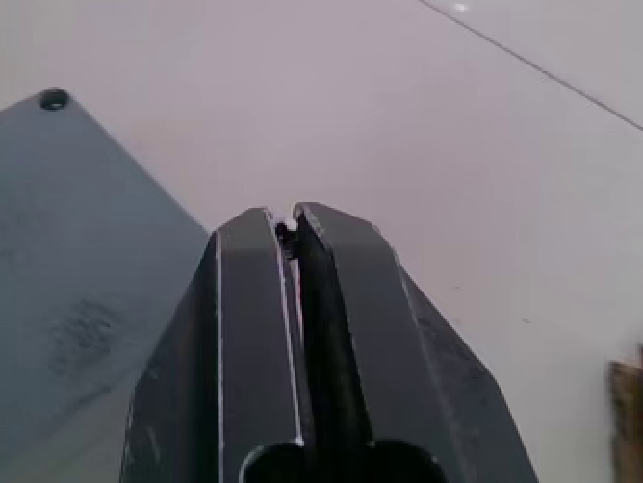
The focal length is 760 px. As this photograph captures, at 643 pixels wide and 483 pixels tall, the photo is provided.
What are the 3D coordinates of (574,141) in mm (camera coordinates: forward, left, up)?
(271, -89, 36)

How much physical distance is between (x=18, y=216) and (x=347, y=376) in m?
0.119

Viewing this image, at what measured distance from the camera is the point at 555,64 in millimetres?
296

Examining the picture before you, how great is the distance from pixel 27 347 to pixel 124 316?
20 millimetres

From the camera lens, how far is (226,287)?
7.3 cm

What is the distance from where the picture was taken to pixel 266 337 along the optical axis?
0.223ft

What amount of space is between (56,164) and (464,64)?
17.7 cm

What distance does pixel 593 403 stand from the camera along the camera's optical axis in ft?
0.686

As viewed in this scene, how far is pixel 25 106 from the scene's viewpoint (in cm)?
17.8

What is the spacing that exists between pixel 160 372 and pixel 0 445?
0.260 feet

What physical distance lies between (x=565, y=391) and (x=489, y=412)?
0.505 feet

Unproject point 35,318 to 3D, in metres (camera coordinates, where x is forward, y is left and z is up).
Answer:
(0.147, 0.058, -0.016)

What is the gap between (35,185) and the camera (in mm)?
166

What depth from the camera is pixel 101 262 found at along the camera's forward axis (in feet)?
0.511

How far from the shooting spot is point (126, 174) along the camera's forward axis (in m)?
0.171

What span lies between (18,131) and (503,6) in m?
0.221

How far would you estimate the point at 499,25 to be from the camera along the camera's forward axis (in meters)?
0.309

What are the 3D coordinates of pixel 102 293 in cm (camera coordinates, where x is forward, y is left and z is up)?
(15.1, 4.6, -1.1)
